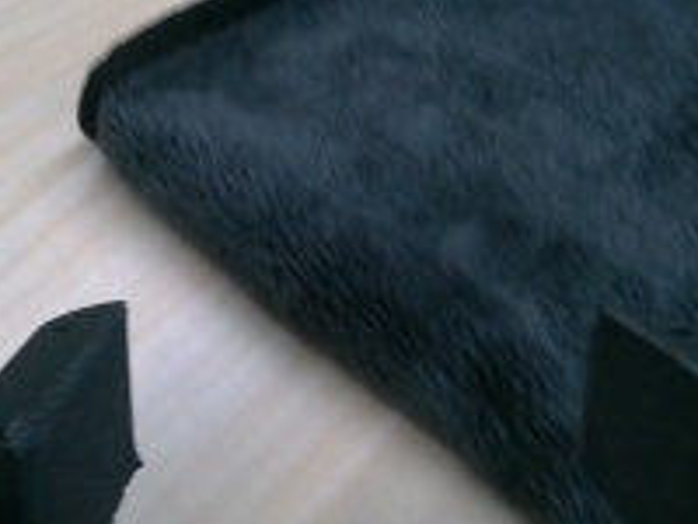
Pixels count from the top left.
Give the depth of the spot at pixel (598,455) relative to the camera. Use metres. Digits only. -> 0.098
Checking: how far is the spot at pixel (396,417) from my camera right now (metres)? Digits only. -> 0.159
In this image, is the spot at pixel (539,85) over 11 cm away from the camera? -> Yes
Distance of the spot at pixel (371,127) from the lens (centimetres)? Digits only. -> 19.1
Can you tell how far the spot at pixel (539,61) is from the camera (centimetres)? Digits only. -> 21.1
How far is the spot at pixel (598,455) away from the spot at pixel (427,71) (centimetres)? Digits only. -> 13.2
